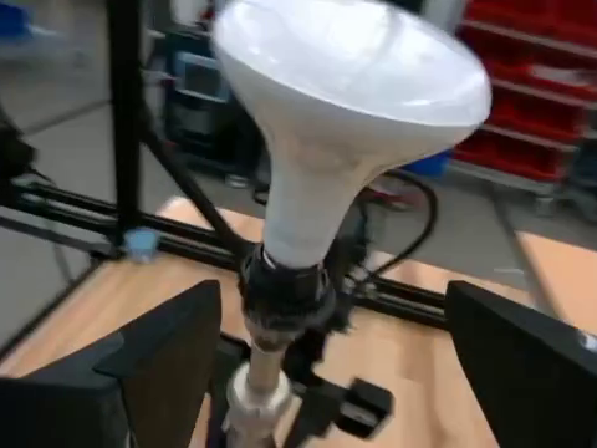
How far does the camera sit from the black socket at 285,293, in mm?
Roughly 189 millimeters.
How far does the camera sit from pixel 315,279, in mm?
Roughly 193 millimeters.
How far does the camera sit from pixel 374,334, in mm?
Roughly 605 millimeters.
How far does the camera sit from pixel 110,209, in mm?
Roughly 687 millimeters.
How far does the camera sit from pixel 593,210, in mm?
Roughly 3035 millimeters.
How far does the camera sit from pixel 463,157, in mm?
Roughly 2889 millimeters.
